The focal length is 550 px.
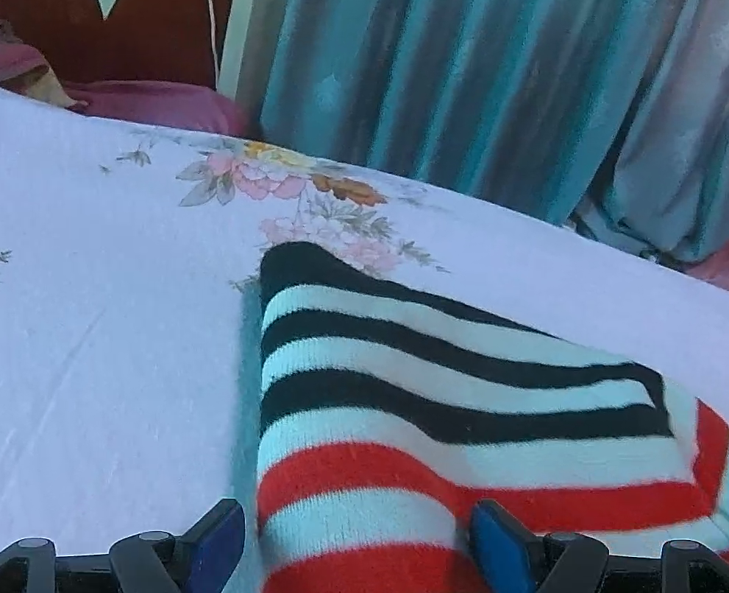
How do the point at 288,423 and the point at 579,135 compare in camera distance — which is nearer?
the point at 288,423

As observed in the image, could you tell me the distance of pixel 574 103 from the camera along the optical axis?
4.369 ft

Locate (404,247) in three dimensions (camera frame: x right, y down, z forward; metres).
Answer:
(0.025, -0.031, 0.343)

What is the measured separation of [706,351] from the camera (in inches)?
14.28

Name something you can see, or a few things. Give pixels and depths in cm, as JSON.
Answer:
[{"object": "teal curtain", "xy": [507, 31], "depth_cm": 123.3}, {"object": "striped knit garment", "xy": [433, 406], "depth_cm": 18.8}, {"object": "red scalloped headboard", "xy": [65, 1], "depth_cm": 114.3}, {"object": "bed", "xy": [80, 281], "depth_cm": 23.4}]

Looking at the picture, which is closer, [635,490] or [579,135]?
[635,490]

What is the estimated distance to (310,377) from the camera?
17.9cm

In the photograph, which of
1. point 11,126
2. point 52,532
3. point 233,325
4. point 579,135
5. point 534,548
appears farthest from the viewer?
point 579,135

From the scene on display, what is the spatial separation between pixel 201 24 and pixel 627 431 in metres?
1.369

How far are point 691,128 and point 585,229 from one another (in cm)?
43.3

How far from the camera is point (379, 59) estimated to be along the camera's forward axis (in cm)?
128.7

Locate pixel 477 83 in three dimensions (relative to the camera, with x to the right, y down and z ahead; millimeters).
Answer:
(279, -543, 1303)

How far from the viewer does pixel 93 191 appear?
0.951 feet

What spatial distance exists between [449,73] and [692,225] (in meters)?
0.815

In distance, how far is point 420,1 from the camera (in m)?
1.188

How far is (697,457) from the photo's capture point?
21.2 centimetres

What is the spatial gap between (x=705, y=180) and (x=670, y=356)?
4.400 ft

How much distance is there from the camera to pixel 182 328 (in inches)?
9.10
